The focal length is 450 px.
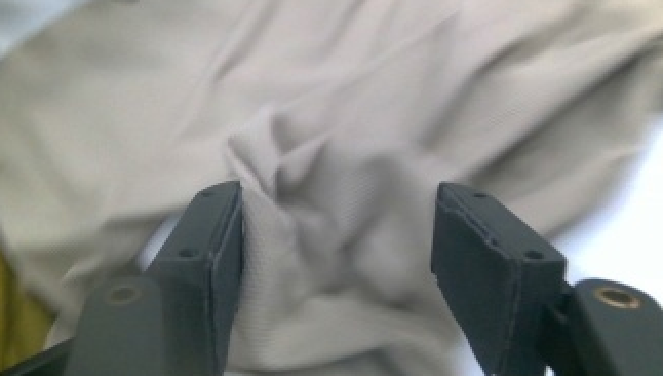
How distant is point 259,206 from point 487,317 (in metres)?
0.054

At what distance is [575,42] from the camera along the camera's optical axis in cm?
17.6

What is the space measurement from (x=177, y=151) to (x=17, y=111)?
0.089 meters

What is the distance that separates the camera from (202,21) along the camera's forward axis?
230mm

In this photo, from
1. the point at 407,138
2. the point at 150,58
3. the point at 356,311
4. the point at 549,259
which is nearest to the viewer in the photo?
the point at 549,259

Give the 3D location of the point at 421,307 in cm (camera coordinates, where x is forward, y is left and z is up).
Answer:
(11.5, -2.3, -3.0)

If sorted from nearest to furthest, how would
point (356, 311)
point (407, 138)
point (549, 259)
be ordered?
point (549, 259)
point (356, 311)
point (407, 138)

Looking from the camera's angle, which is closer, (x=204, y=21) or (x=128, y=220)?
(x=128, y=220)

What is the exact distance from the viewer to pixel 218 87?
0.657 feet

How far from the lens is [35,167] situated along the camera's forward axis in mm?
183

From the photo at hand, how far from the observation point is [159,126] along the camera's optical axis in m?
0.189

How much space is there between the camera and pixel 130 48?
219 millimetres

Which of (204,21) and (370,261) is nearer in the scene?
(370,261)

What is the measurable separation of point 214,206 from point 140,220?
0.285ft

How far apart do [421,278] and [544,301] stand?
0.047m

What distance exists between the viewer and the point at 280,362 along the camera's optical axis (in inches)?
3.96

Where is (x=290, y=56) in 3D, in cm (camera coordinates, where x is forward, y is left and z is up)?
(21.1, 2.0, 6.2)

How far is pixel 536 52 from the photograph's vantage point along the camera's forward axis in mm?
173

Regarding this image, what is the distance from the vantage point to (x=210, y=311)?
0.068 meters

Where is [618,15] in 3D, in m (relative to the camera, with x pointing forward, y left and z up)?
(0.195, -0.120, 0.072)

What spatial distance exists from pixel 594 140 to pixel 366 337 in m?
0.113

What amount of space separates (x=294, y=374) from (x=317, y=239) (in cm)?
3.3

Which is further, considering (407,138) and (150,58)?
(150,58)
